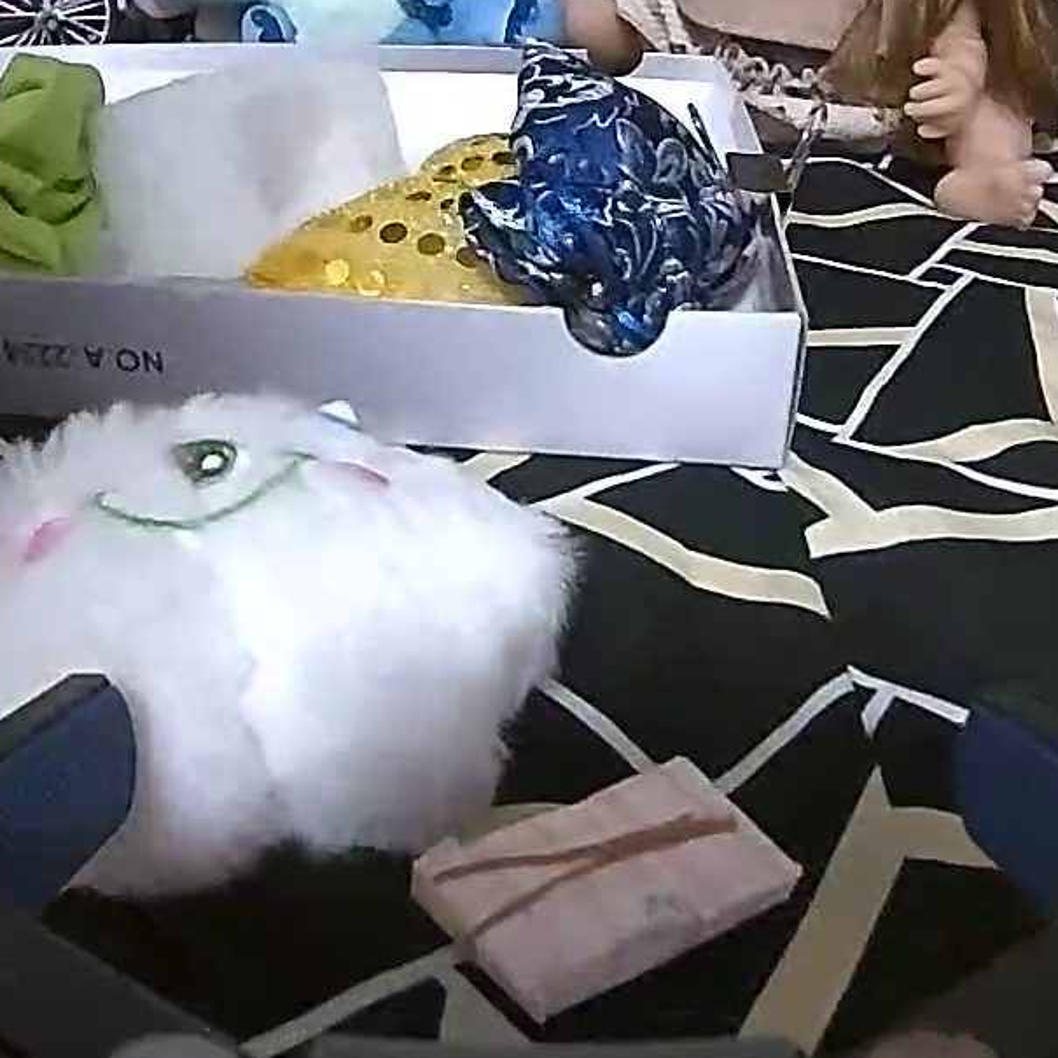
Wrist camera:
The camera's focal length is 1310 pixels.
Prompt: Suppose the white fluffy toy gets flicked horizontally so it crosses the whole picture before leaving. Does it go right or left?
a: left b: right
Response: b

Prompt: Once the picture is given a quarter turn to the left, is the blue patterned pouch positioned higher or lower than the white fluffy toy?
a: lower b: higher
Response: b

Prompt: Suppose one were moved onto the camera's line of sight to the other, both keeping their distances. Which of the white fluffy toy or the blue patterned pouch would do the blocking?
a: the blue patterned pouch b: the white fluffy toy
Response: b

